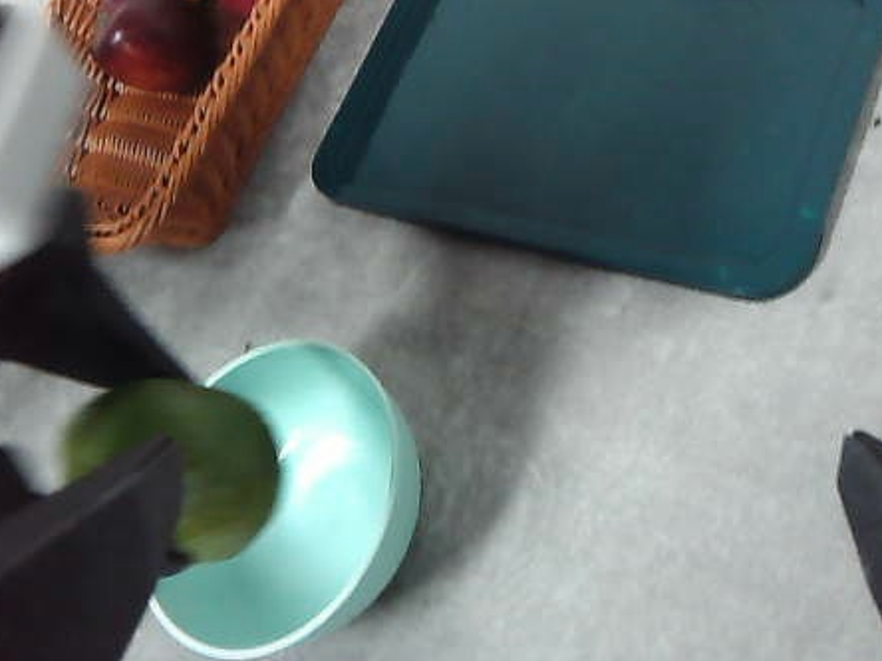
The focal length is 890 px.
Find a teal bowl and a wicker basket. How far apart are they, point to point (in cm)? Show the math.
Teal bowl: pixel (326, 509), depth ≈ 39.2 cm
Wicker basket: pixel (277, 32), depth ≈ 48.9 cm
Difference in the image plane ≈ 23.7 cm
Depth difference = 48.9 − 39.2 = 9.7 cm
Total distance = √(difference in the image plane² + depth difference²) = √(23.7² + 9.7²) = 25.6 cm
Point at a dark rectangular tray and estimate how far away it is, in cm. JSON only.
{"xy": [622, 112], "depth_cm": 42.1}
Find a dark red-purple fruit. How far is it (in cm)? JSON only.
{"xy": [149, 36], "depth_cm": 49.6}
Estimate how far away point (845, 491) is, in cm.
12.2
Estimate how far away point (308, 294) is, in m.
0.45
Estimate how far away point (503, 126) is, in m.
0.45
